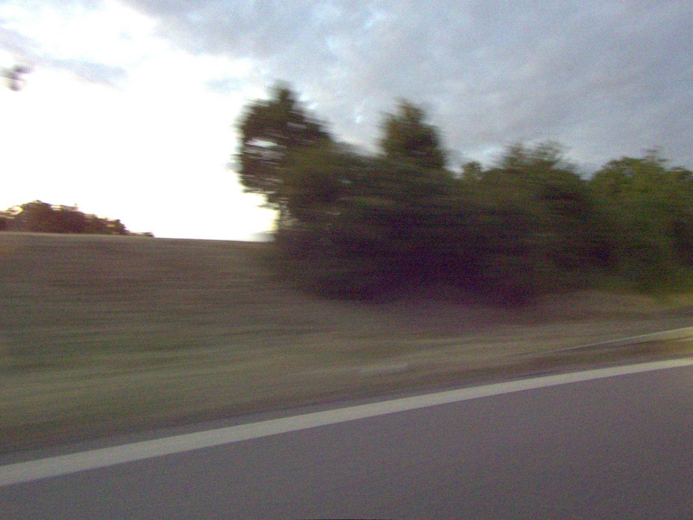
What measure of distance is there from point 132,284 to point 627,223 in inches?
673

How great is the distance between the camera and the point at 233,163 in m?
16.7

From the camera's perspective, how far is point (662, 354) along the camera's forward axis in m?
7.25

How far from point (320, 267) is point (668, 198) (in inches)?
830

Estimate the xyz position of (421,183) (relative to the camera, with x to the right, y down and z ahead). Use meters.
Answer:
(2.05, -2.03, 11.69)

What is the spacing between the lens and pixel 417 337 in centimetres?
854

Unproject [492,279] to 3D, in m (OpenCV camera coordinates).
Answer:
(3.84, 0.49, 11.18)

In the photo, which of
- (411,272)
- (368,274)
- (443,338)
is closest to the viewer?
(443,338)

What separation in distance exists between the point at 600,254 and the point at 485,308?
8919 mm

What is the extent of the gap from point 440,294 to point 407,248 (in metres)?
1.45

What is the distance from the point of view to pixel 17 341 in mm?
6131

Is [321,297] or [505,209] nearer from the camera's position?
[321,297]

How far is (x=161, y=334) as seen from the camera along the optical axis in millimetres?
7031

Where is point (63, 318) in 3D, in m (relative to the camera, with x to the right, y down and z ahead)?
(-4.58, 0.91, 6.93)

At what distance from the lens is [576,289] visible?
14.0 m

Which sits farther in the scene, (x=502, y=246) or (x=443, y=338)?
(x=502, y=246)

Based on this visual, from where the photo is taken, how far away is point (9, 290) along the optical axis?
739 centimetres

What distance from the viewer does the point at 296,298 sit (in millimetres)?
9691

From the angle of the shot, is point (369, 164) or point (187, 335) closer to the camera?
point (187, 335)

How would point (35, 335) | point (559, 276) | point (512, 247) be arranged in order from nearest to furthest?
point (35, 335), point (512, 247), point (559, 276)

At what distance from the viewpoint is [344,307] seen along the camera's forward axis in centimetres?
975

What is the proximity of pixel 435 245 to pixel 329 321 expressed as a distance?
138 inches

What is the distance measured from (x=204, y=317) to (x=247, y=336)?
3.39 feet
